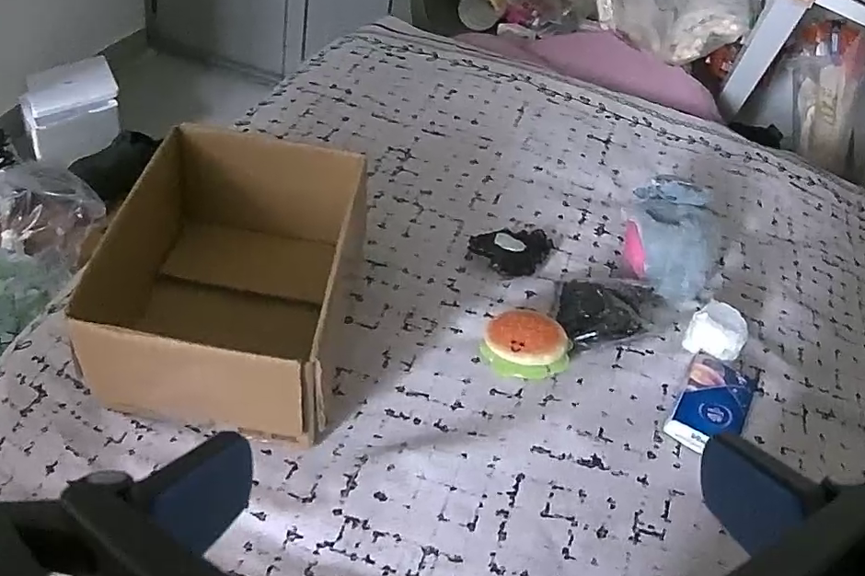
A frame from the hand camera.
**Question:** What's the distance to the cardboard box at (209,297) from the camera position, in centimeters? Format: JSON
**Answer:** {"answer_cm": 49.2}

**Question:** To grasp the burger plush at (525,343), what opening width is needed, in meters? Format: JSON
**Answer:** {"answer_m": 0.061}

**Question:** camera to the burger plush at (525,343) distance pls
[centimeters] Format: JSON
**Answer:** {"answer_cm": 47.9}

